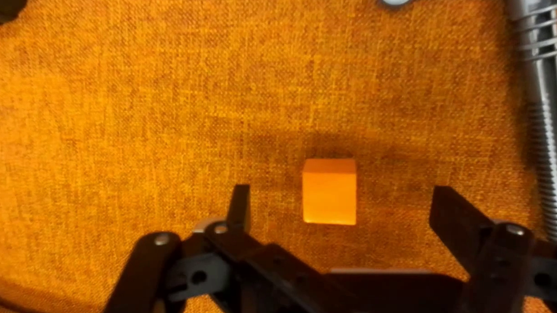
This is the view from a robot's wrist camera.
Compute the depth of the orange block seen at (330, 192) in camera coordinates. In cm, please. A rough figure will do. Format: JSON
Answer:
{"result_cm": 15}
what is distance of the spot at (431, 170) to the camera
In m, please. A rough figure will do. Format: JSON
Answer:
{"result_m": 0.16}
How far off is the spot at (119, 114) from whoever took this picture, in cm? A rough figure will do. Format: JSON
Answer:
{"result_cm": 19}
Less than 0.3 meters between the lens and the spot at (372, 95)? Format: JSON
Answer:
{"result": true}
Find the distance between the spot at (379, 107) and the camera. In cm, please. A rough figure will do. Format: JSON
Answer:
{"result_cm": 16}
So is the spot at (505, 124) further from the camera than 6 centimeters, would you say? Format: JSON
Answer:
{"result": true}
